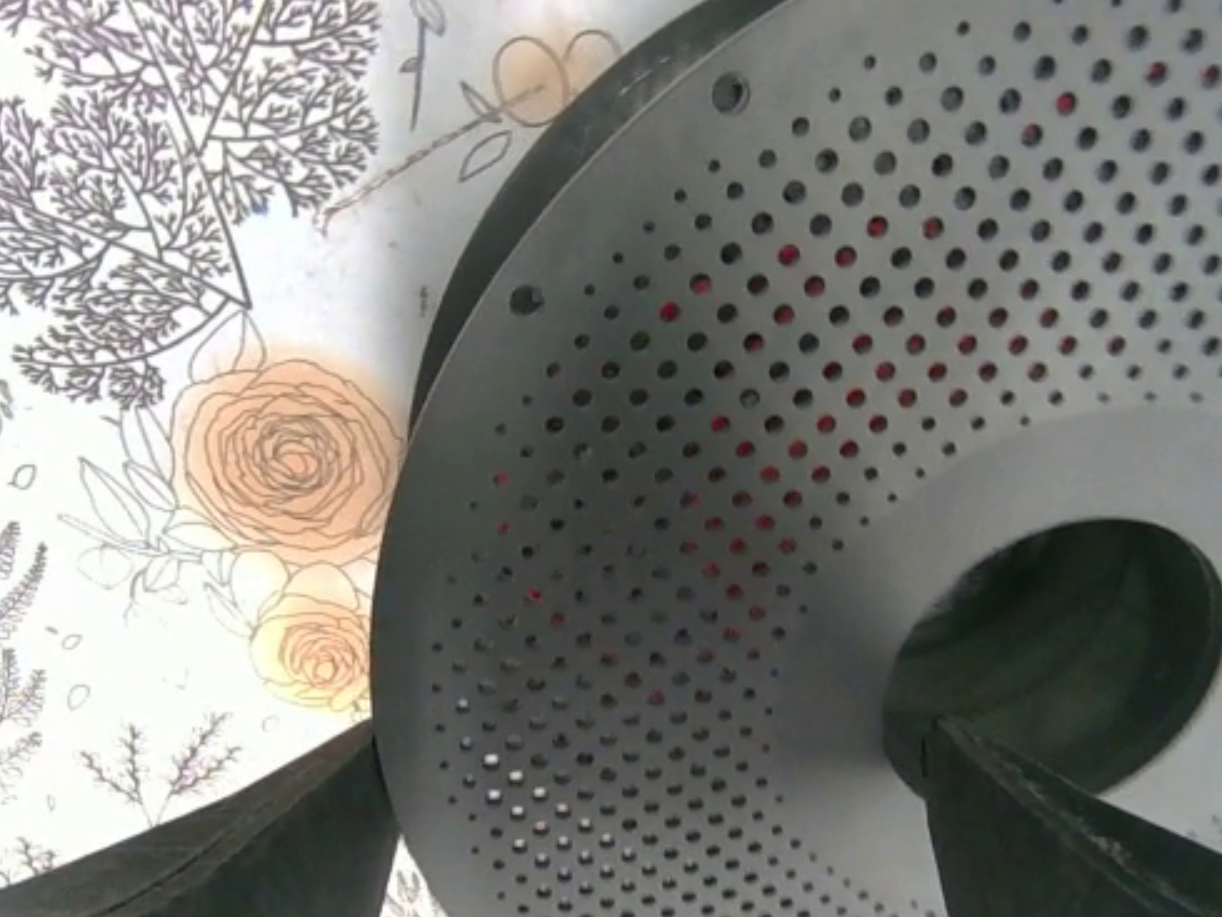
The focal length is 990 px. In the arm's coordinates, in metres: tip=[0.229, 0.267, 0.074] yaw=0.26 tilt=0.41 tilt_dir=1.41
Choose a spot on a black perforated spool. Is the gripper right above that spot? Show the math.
Black perforated spool: pixel (863, 296)
Spot straight below the gripper: (664, 734)
Offset right in the image ≈ 0.022 m
Offset up in the image ≈ 0.066 m
Image right, in the arm's axes = (cos(yaw), sin(yaw)) = (cos(0.26), sin(0.26)) = (0.966, 0.257)
Image up, in the arm's axes = (-sin(yaw), cos(yaw)) = (-0.257, 0.966)
Move = offset right * image right + offset up * image up = 0.022 * (0.966, 0.257) + 0.066 * (-0.257, 0.966) = (0.004, 0.069) m
Target = tip + move = (0.229, 0.267) + (0.004, 0.069) = (0.233, 0.336) m
Distance to move = sqrt(0.004^2 + 0.069^2) = 0.069 m
Lined up (within 0.02 m)? 0.069 >= 0.02, so no
